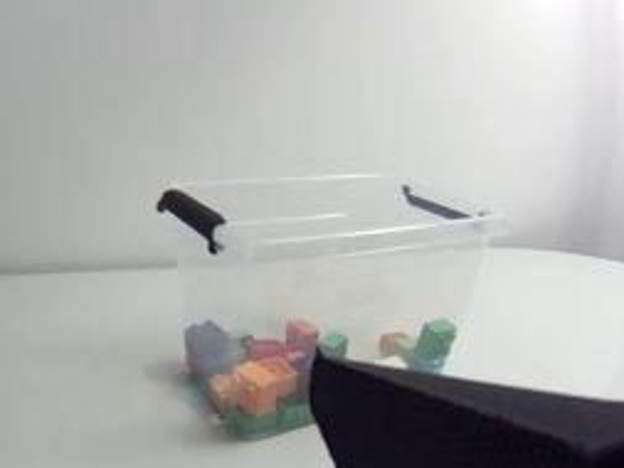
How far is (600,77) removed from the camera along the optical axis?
3.636ft

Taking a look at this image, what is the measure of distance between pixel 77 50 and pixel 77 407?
0.473 metres

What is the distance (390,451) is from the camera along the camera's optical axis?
0.269 ft

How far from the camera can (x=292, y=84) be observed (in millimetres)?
807

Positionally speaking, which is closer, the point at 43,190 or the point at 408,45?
the point at 43,190

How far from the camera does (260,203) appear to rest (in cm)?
54.9

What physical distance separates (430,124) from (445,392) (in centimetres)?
90.0

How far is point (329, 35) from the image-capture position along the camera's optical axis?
0.811m

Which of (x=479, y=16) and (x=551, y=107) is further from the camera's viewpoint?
(x=551, y=107)

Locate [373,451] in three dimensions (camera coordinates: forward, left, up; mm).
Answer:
(87, -12, -35)

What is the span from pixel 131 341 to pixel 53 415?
15.8 centimetres

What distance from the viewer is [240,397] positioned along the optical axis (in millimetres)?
420

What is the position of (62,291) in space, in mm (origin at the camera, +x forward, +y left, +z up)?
(666, 318, -77)

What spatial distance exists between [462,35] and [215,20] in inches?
17.46

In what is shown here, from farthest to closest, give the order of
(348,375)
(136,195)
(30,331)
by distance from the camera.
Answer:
(136,195), (30,331), (348,375)

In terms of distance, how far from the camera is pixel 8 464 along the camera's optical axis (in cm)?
34.7

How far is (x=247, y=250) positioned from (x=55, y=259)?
49.4 cm

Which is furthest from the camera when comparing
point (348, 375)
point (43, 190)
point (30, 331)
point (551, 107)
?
point (551, 107)

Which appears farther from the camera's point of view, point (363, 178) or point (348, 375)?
point (363, 178)

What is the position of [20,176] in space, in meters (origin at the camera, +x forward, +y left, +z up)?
(0.677, 0.388, 0.080)

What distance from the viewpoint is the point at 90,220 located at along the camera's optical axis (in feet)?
2.414

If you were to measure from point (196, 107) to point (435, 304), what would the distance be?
44.7 centimetres

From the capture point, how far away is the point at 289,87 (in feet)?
2.647
